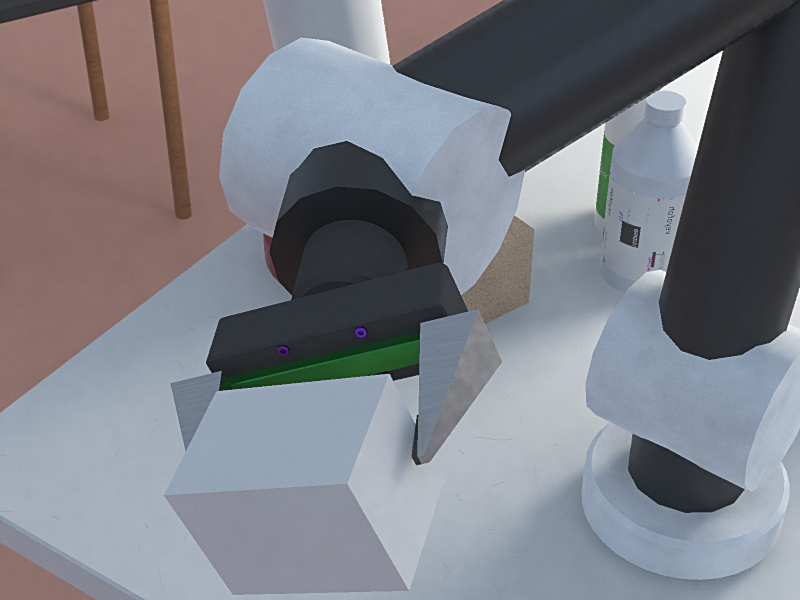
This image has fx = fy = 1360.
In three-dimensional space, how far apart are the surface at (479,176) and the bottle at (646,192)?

42.8 centimeters

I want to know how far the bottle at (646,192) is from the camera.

103.1 centimeters

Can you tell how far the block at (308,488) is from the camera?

45.5 centimeters

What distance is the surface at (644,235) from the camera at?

105.4 centimeters

